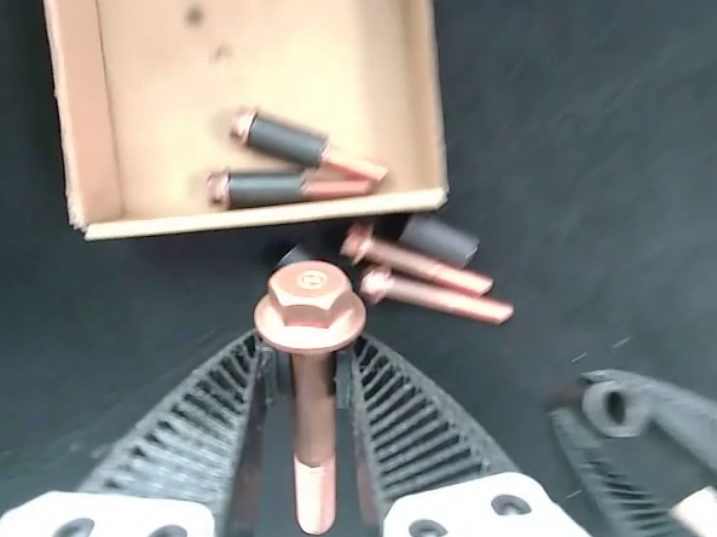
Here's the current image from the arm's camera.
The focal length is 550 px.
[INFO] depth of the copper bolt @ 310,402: 5 inches
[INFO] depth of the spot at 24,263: 10 inches
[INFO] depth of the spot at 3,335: 10 inches
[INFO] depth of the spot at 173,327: 10 inches
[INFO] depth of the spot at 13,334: 10 inches
